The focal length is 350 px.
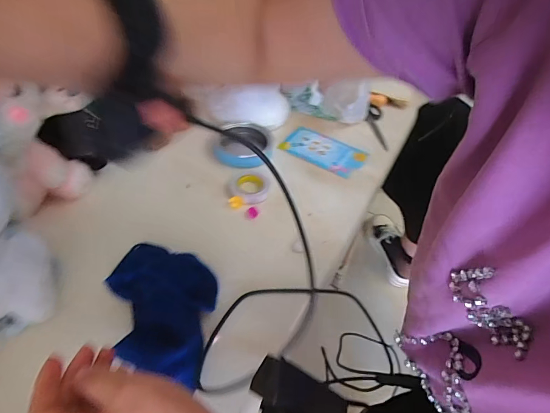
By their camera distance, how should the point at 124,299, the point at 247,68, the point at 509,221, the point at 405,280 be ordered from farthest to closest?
the point at 405,280 → the point at 124,299 → the point at 247,68 → the point at 509,221

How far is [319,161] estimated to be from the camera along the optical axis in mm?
600

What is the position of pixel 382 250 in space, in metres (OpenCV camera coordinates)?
(0.317, 0.130, 1.023)

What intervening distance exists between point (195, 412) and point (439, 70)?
0.823ft

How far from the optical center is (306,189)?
55.4 centimetres

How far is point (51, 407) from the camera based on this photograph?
219 millimetres

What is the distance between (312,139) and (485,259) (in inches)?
18.38

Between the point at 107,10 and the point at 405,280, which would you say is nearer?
the point at 107,10

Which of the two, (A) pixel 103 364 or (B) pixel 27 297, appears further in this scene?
(B) pixel 27 297

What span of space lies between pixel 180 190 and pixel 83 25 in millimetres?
371

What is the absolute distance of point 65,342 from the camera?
35.9 cm

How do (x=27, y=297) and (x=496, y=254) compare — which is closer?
(x=496, y=254)

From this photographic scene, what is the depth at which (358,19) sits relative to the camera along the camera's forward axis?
0.658 ft

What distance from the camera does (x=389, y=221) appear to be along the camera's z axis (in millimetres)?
1099

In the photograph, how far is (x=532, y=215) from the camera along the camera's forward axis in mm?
176

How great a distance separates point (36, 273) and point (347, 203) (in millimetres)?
411

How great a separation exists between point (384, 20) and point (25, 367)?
16.75 inches

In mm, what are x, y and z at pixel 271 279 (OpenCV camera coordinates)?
(-4, 89, 425)

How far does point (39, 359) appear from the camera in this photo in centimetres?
34.6

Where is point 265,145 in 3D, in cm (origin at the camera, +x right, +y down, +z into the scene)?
(-1.6, -10.6, 60.6)

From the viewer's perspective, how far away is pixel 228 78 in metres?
0.280

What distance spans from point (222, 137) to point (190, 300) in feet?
1.010

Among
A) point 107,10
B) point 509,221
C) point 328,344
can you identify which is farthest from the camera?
point 328,344
